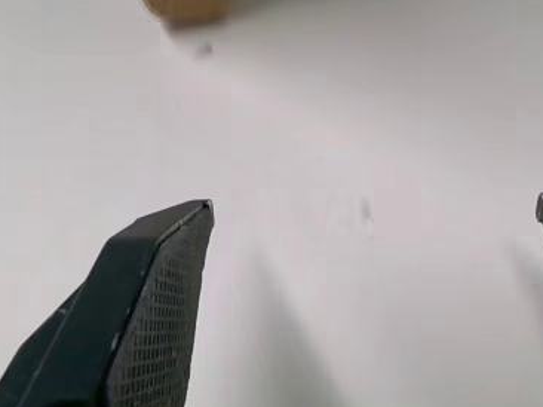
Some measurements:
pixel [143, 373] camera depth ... 7.0 cm.
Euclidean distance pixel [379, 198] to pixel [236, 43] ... 6.8 cm.
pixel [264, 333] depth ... 12.6 cm.
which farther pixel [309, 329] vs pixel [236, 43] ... Pixel [236, 43].
